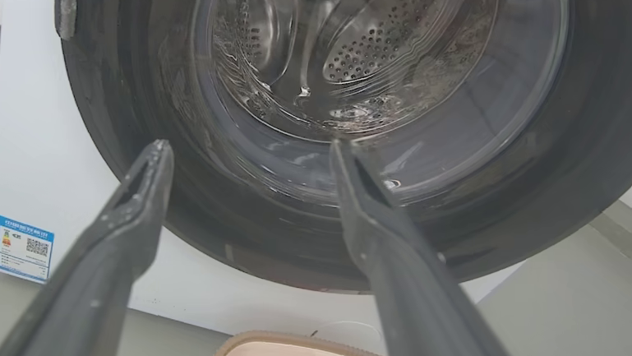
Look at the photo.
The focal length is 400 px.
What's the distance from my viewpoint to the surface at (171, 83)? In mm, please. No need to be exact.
343 mm
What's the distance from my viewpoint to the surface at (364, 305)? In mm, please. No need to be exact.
592 mm
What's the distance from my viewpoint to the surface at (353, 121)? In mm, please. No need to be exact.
446 mm
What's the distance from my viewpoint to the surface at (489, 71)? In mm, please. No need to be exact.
388 mm
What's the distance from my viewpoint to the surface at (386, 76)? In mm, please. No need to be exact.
416 mm
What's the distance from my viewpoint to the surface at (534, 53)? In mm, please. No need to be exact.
350 mm
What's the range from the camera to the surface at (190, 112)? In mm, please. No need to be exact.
368 mm
